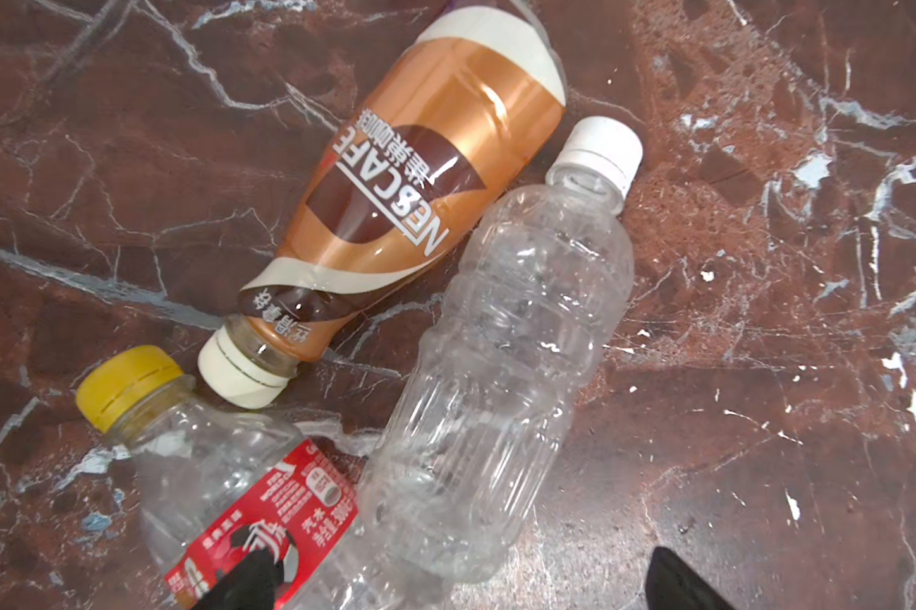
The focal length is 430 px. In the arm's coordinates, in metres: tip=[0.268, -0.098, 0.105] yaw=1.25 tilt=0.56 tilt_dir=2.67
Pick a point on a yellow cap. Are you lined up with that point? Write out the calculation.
Yellow cap: at (129, 385)
Going straight down, the gripper lands at: (444, 520)
Gap right in the picture ≈ -0.104 m
Gap up in the picture ≈ 0.039 m
Picture right, in the arm's axes = (cos(yaw), sin(yaw)) = (cos(1.25), sin(1.25)) = (0.315, 0.949)
Picture up, in the arm's axes = (-sin(yaw), cos(yaw)) = (-0.949, 0.315)
Move = gap right * picture right + gap up * picture up = -0.104 * (0.315, 0.949) + 0.039 * (-0.949, 0.315) = (-0.070, -0.086) m
Goal = tip + move = (0.268, -0.098) + (-0.070, -0.086) = (0.198, -0.184) m
Length of the move = sqrt((-0.070)^2 + (-0.086)^2) = 0.111 m
Lined up (within 0.02 m)? 0.111 >= 0.02, so no
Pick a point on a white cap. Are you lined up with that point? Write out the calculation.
White cap: at (605, 151)
Going straight down, the gripper lands at: (444, 520)
Gap right in the picture ≈ 0.061 m
Gap up in the picture ≈ 0.118 m
Picture right, in the arm's axes = (cos(yaw), sin(yaw)) = (cos(1.25), sin(1.25)) = (0.315, 0.949)
Picture up, in the arm's axes = (-sin(yaw), cos(yaw)) = (-0.949, 0.315)
Move = gap right * picture right + gap up * picture up = 0.061 * (0.315, 0.949) + 0.118 * (-0.949, 0.315) = (-0.093, 0.095) m
Goal = tip + move = (0.268, -0.098) + (-0.093, 0.095) = (0.175, -0.003) m
Length of the move = sqrt((-0.093)^2 + 0.095^2) = 0.133 m
Lined up (within 0.02 m)? 0.133 >= 0.02, so no
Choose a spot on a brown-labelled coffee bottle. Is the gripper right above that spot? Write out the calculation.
Brown-labelled coffee bottle: at (413, 206)
Going straight down, the gripper lands at: (444, 520)
Gap right in the picture ≈ -0.010 m
Gap up in the picture ≈ 0.095 m
Picture right, in the arm's axes = (cos(yaw), sin(yaw)) = (cos(1.25), sin(1.25)) = (0.315, 0.949)
Picture up, in the arm's axes = (-sin(yaw), cos(yaw)) = (-0.949, 0.315)
Move = gap right * picture right + gap up * picture up = -0.010 * (0.315, 0.949) + 0.095 * (-0.949, 0.315) = (-0.093, 0.020) m
Goal = tip + move = (0.268, -0.098) + (-0.093, 0.020) = (0.175, -0.078) m
Length of the move = sqrt((-0.093)^2 + 0.020^2) = 0.095 m
Lined up (within 0.02 m)? 0.095 >= 0.02, so no
